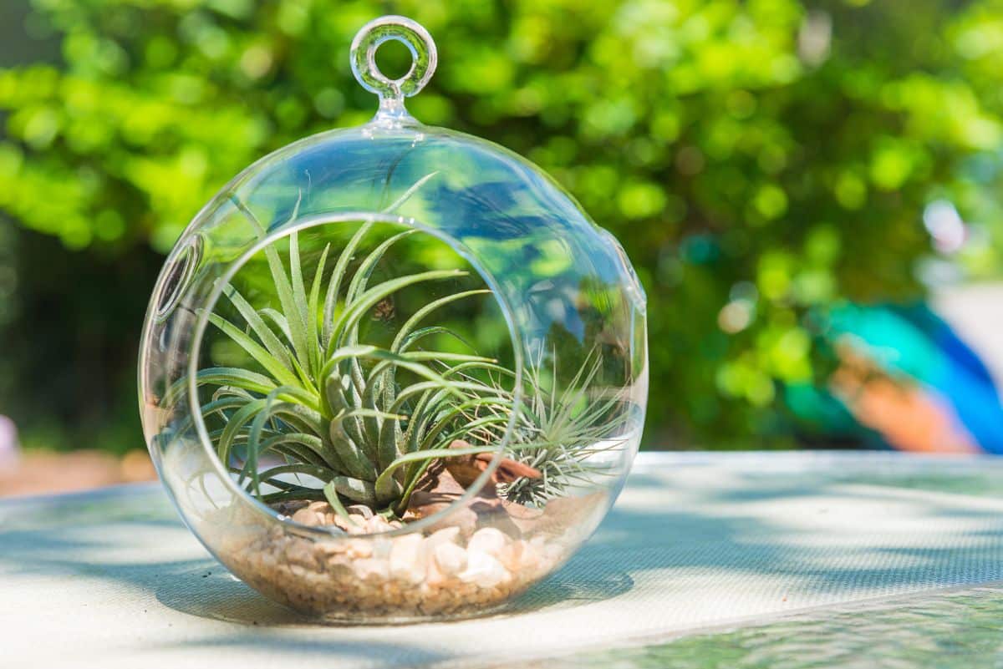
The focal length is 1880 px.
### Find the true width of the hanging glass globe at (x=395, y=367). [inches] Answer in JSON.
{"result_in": 4.7}

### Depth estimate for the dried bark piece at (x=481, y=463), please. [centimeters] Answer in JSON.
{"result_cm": 43.8}

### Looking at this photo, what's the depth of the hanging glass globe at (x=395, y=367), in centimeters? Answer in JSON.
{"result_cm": 45.2}

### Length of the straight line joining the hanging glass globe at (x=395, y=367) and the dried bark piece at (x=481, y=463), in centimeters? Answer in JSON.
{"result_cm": 3.4}

